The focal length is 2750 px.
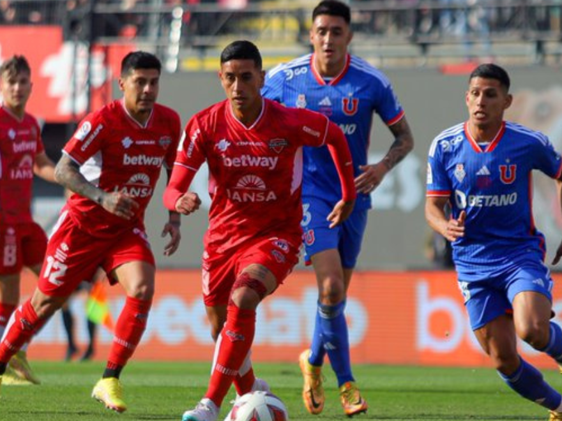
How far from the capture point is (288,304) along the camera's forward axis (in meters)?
36.8

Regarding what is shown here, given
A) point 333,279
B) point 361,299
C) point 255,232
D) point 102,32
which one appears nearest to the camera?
point 255,232

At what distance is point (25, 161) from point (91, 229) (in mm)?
5512

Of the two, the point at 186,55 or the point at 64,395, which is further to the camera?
the point at 186,55

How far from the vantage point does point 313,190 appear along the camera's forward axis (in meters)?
20.4

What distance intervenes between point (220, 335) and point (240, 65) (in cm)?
163

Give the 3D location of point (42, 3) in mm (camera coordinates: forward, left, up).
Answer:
(45282, 3931, 3415)

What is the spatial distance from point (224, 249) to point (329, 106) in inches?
161

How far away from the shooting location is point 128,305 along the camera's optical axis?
1867 cm

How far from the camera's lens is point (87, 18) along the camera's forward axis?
1623 inches

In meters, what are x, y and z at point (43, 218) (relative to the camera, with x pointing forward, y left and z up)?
(45.38, 3.92, -0.13)

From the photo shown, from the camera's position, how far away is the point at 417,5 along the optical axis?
40.4 m

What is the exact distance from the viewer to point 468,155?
1788 centimetres

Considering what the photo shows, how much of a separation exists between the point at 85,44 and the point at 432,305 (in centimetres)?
853

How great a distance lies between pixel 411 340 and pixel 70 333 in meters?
4.50

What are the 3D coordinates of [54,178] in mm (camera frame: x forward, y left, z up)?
(19873, 1637, 229)

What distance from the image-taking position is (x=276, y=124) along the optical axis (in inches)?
658

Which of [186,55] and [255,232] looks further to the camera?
[186,55]

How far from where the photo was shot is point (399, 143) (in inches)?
801

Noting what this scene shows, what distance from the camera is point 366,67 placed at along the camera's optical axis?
2104 centimetres

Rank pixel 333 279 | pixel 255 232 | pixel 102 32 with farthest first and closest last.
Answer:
pixel 102 32 → pixel 333 279 → pixel 255 232

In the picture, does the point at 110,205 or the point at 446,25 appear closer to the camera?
the point at 110,205

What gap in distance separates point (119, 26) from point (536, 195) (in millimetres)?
8139
